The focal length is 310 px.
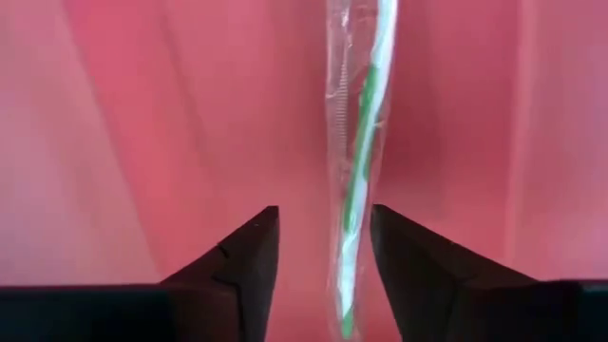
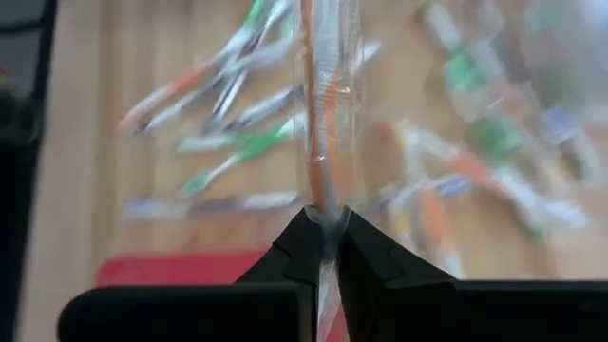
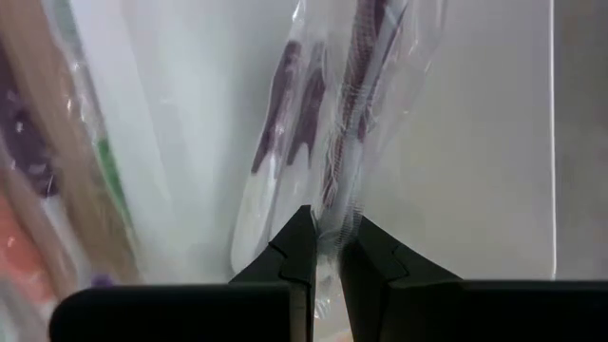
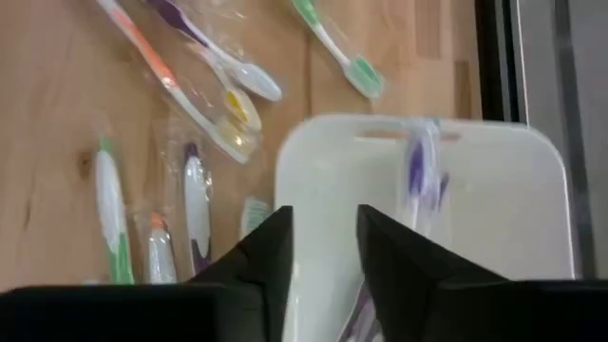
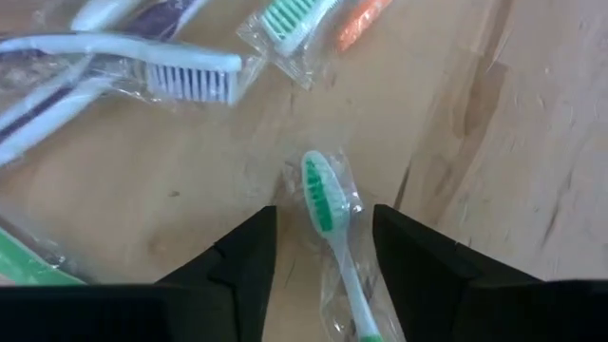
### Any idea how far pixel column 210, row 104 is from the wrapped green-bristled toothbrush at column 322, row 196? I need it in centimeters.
5.3

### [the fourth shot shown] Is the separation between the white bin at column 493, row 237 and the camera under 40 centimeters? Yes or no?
Yes

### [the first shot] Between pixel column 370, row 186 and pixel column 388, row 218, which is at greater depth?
pixel column 370, row 186

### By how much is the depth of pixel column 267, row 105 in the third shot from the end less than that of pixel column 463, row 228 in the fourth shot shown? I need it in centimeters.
4.9

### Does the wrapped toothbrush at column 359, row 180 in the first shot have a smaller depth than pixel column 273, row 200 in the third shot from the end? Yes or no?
Yes

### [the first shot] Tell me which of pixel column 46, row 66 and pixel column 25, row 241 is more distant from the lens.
pixel column 25, row 241

